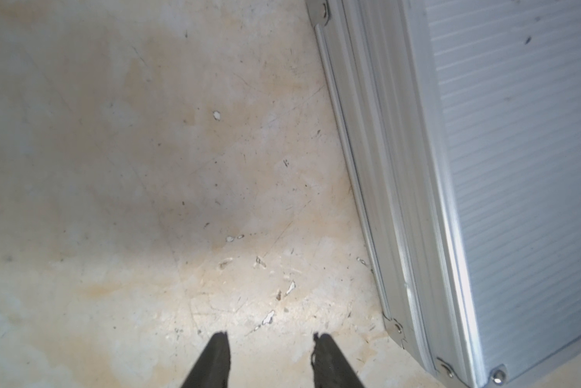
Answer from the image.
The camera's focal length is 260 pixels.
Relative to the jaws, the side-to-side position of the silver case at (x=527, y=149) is 0.110 m right.
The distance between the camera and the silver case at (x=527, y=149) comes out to 0.106 m.
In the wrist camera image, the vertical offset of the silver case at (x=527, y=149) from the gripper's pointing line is 0.052 m up.
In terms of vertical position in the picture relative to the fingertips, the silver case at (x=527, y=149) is further up.
